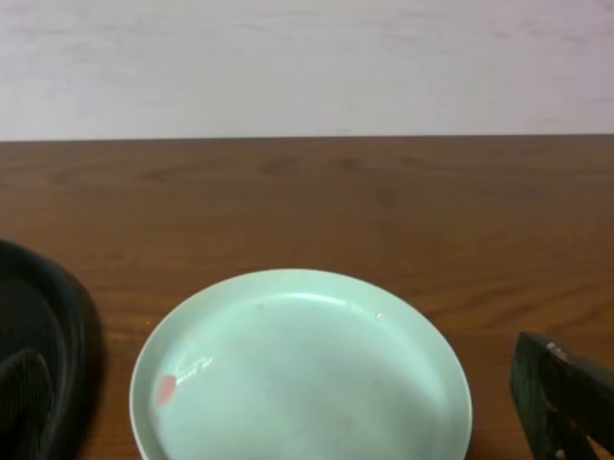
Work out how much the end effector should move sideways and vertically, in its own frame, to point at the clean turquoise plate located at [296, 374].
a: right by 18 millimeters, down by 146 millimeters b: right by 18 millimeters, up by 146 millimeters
a
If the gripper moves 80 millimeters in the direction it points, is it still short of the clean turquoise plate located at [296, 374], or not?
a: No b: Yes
b
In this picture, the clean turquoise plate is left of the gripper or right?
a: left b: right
b
